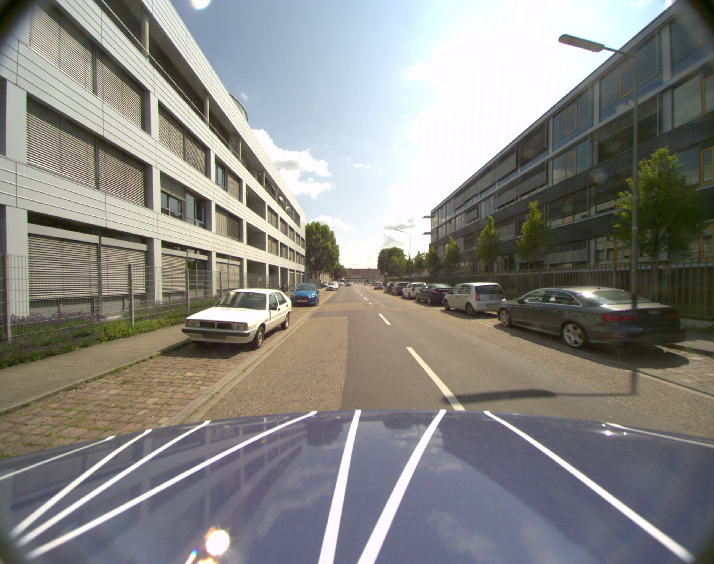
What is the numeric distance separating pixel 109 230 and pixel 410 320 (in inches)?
457

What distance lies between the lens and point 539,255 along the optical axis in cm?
1400

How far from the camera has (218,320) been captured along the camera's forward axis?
19.6ft

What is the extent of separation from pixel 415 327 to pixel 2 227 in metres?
11.5

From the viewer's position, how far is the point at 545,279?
11.7 m

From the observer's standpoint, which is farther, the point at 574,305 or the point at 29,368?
the point at 574,305

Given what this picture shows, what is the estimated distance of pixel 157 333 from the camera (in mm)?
7410

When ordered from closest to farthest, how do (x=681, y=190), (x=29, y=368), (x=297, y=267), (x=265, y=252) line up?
(x=29, y=368) < (x=681, y=190) < (x=265, y=252) < (x=297, y=267)

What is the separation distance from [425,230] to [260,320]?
173 feet

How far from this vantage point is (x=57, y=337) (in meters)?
5.04

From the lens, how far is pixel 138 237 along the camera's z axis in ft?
34.0

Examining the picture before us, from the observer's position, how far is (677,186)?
27.8ft

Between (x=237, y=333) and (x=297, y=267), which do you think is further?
(x=297, y=267)

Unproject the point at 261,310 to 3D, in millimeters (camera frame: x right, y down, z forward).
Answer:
(-2980, 785, 7717)

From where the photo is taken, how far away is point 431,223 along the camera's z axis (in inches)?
2121

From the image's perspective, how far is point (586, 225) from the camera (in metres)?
18.4

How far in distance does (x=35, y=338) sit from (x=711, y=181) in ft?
82.5

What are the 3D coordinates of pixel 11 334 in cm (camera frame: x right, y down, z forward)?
(-601, 86, 435)

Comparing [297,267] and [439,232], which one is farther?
[439,232]

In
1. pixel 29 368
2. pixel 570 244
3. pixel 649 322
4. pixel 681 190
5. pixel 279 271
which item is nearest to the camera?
pixel 29 368

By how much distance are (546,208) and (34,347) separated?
97.9 ft

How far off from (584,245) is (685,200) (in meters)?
12.2

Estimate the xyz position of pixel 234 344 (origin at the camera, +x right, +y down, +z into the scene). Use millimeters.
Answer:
(-2720, 1313, 5509)
